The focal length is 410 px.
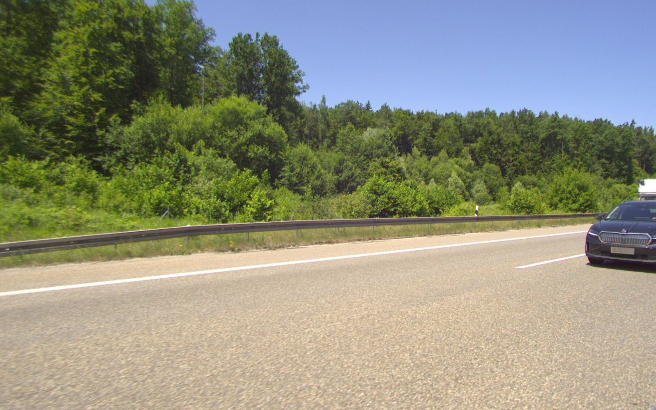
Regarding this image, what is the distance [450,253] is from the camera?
463 inches

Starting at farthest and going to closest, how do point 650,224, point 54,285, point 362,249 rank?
point 362,249
point 650,224
point 54,285

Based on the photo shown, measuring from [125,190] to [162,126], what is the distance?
16.9 metres

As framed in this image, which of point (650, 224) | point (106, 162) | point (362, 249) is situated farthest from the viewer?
point (106, 162)

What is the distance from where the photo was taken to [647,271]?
8.57 m

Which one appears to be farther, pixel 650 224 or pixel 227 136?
pixel 227 136

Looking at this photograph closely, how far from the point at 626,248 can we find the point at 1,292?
487 inches

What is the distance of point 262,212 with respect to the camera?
2809cm

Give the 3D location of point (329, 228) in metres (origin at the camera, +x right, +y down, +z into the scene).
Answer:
(0.07, 0.90, 16.28)

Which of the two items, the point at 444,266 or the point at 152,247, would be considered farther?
the point at 152,247

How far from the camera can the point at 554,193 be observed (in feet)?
142

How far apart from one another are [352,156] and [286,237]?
4346 cm

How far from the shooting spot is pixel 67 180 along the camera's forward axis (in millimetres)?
25747

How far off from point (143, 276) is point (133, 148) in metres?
33.7

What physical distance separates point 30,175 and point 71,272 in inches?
783

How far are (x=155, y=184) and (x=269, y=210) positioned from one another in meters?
7.72

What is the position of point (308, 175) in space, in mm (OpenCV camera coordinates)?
(-2402, -3620, 51519)

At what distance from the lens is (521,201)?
34329 mm

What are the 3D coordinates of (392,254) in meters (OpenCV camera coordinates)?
(1.88, 1.36, 11.71)

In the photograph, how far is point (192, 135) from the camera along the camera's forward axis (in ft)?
135

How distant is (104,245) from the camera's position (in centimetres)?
1151

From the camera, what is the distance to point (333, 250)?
41.3 ft

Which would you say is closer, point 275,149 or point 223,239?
point 223,239
